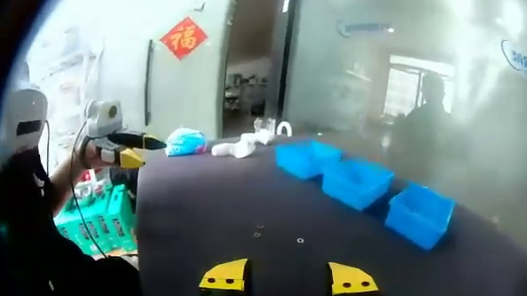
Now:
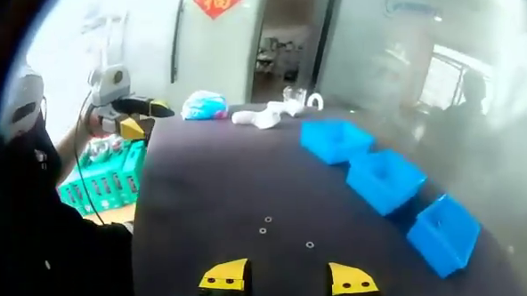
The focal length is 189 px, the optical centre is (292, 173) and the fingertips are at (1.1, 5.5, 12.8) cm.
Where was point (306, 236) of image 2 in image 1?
[296, 234]
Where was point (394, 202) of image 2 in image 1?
[369, 198]
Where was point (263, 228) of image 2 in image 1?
[257, 232]
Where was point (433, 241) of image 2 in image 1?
[410, 221]
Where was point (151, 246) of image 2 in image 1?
[155, 262]
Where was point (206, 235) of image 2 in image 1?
[206, 245]
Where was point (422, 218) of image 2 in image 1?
[395, 203]
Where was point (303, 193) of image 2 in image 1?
[286, 203]
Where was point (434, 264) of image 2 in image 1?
[416, 240]
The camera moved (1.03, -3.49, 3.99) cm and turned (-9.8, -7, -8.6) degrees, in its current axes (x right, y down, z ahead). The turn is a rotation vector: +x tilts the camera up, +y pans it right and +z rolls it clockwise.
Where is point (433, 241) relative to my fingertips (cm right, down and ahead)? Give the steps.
Match in image 1: (410, 221)
Lens distortion: too large to triangulate
Depth by eye ≈ 21.4 cm
Right of the camera ≈ 21.4 cm
Down from the camera ≈ 10.3 cm
From the fingertips = (right, down, depth) - fingertips = (21.4, 10.3, 21.4) - (1.1, 5.5, 12.8) = (20.3, 4.8, 8.6) cm
Would the fingertips close on that exact spot? no
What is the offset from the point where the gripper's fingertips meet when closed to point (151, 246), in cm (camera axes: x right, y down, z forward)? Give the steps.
Match in image 1: (155, 262)
Lens distortion: noticeable, but triangulation still works here
Without the rotation = (155, 262) rotated by (9.8, 7, 8.6) degrees = (185, 203)
Disparity in y = 203 - 246 = -43 px
Pixels from centre = 203 - 173 = 30 px
Depth = (focal length * move down - pixels from centre * move ahead) / disparity = (189 * (-3.49) - 30 * 3.99) / (-43) = (-659.61 - 119.7) / (-43) = -779.31 / (-43) = 18.1 cm
Right of the camera ≈ -18.2 cm
Down from the camera ≈ 9.5 cm
From the fingertips = (right, down, depth) - fingertips = (-18.2, 9.5, 18.1) - (1.1, 5.5, 12.8) = (-19.3, 4.0, 5.3) cm
Would the fingertips close on that exact spot? no
